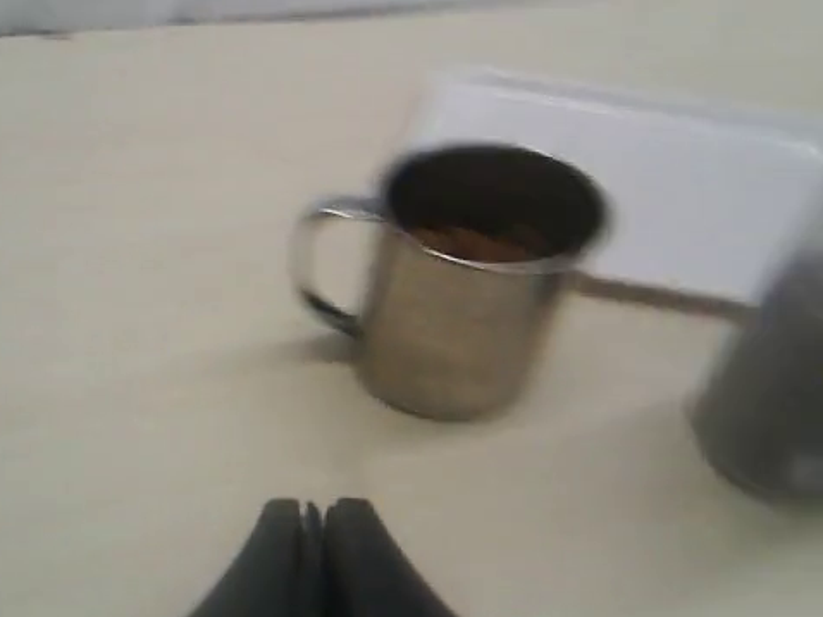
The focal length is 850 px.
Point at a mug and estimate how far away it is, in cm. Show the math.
Position in the image: (448, 330)
Endpoints: (368, 388), (491, 145)
Size in pixels = sqrt((491 - 368)^2 + (388 - 145)^2) = 272 px
Actual size ≈ 9.6 cm
Distance = focal length * actual size / size in pixels = 850 * 9.6 / 272 = 30.0 cm
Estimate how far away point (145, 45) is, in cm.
50.7
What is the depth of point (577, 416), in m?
0.314
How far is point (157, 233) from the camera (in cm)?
37.8
